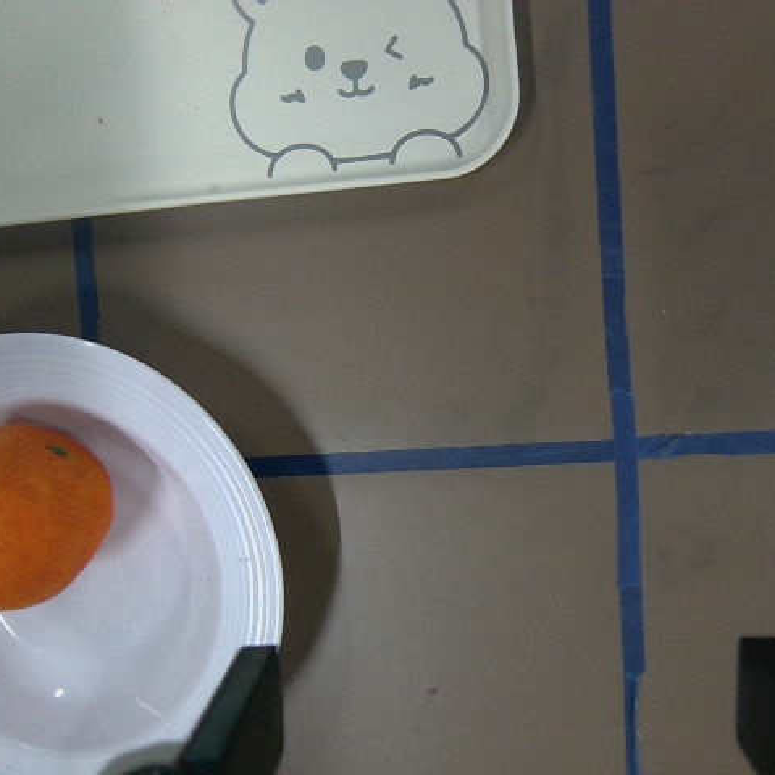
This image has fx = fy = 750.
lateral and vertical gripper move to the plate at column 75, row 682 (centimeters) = left by 19, down by 11
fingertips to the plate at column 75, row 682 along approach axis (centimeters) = 19
